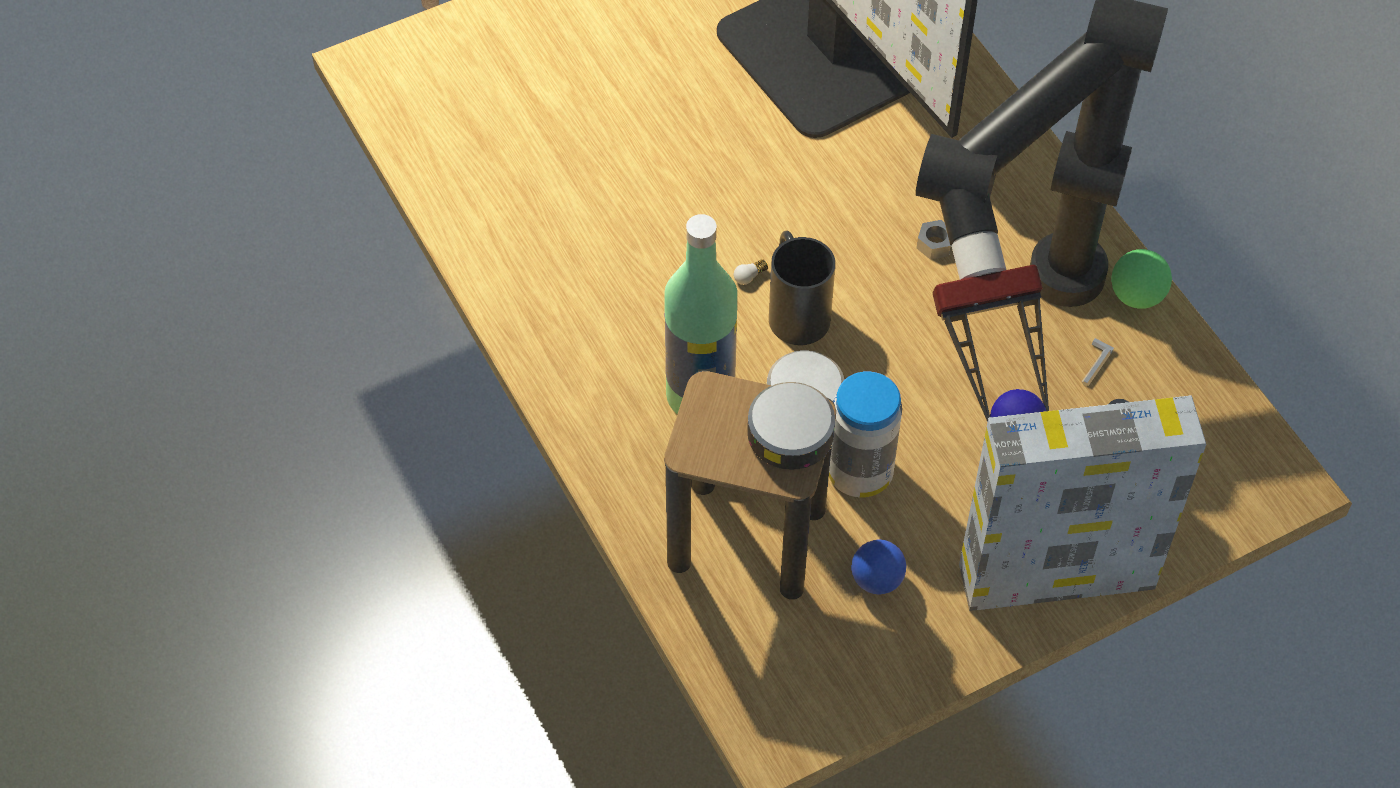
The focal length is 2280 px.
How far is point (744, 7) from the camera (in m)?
2.82
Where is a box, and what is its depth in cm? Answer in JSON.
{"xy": [1078, 501], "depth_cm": 220.5}
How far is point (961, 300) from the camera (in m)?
2.29
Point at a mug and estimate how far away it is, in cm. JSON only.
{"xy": [801, 289], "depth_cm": 246.5}
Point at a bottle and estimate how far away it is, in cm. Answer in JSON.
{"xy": [699, 313], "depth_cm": 233.6}
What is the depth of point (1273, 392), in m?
3.28
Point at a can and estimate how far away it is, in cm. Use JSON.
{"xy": [791, 425], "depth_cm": 221.4}
